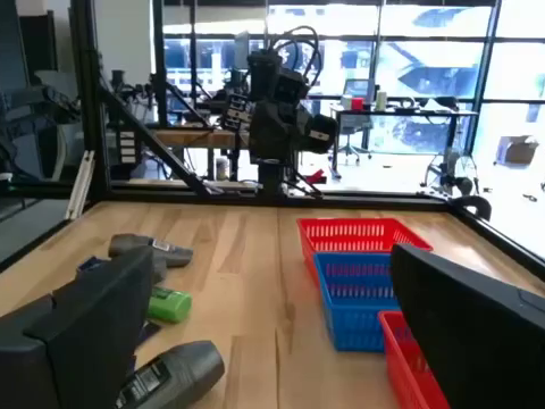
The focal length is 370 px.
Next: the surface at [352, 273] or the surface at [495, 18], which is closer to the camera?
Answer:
the surface at [352, 273]
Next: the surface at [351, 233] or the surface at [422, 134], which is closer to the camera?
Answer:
the surface at [351, 233]
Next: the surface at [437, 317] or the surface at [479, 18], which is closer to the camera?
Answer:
the surface at [437, 317]
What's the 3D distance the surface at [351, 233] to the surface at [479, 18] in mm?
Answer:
approx. 3650 millimeters
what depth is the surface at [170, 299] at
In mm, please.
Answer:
approx. 395 millimeters
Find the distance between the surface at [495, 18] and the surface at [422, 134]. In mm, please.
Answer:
approx. 1120 millimeters
